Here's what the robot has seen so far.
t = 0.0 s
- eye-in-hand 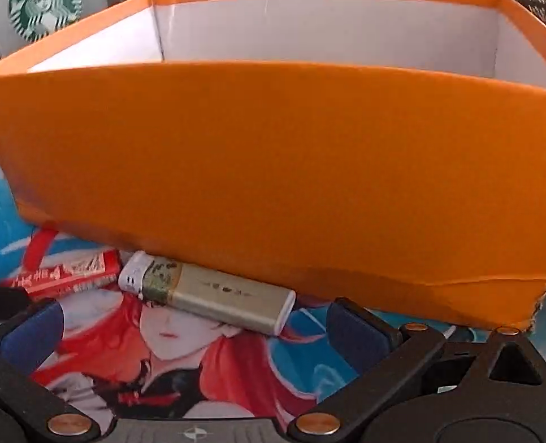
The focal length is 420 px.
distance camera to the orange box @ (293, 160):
14.1 centimetres
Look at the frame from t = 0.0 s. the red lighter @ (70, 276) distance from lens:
19.0 centimetres
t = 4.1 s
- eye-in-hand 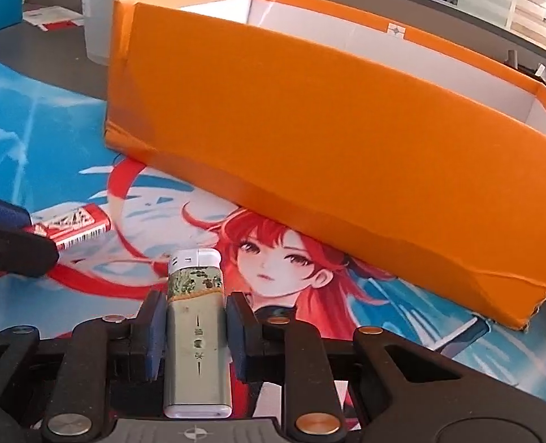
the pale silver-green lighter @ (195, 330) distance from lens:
13.7 centimetres
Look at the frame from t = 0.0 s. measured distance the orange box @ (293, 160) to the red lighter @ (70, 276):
12.6 centimetres
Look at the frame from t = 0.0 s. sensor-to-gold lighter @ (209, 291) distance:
18.1 centimetres
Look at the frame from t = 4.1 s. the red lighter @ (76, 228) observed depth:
17.8 centimetres
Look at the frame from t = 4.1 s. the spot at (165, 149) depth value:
24.1 centimetres
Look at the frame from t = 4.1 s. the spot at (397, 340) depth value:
9.0 centimetres
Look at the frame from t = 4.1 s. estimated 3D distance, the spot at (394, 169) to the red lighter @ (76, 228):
15.0 centimetres
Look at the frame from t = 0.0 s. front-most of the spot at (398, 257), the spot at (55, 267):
The spot at (398, 257)
